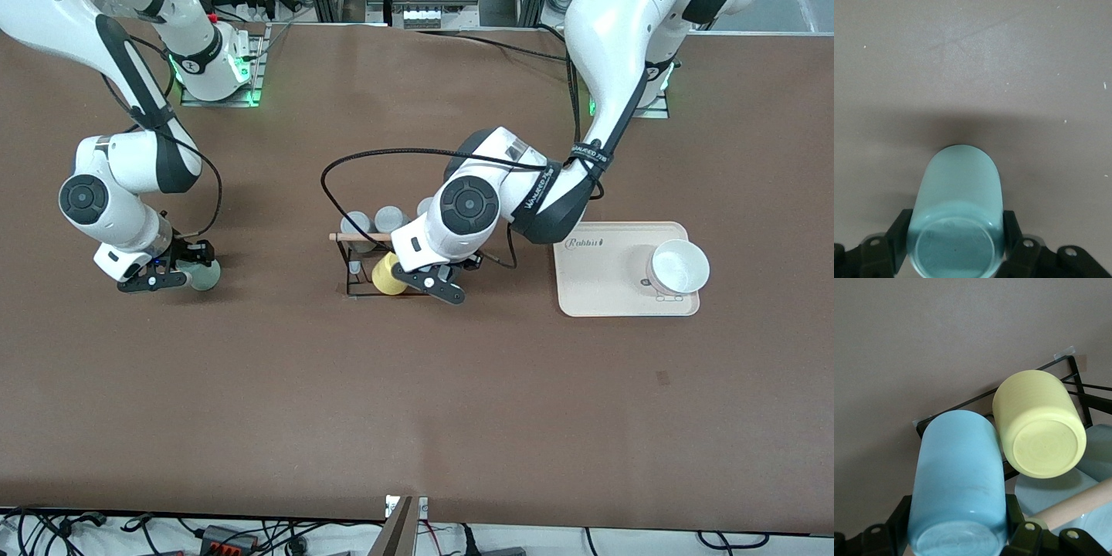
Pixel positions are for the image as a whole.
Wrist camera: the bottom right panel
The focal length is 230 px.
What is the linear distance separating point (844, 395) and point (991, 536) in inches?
9.65

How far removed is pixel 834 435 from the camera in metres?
0.286

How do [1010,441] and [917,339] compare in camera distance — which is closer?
[1010,441]

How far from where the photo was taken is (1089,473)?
0.219m

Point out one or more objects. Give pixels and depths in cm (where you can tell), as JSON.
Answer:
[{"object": "light wooden rod", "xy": [1100, 495], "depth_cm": 15.6}, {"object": "light blue tapered plastic cup", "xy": [956, 493], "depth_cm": 12.8}, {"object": "small black wire-frame rack", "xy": [1077, 391]}]

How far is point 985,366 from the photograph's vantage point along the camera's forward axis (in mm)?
293

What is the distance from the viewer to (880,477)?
1.014 feet

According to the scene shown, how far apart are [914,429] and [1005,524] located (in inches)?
7.90

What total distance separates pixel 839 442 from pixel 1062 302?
1.112 feet

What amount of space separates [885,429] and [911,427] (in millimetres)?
33

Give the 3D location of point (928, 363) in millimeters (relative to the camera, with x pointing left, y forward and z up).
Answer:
(56, 282, 67)

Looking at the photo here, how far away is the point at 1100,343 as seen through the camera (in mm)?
308

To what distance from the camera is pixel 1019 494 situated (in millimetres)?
235

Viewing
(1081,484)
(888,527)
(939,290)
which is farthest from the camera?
(939,290)

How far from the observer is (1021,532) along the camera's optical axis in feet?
0.355

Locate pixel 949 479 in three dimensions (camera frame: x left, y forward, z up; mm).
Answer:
(14, 136, -38)

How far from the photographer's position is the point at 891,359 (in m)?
0.274

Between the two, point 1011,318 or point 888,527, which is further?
point 1011,318
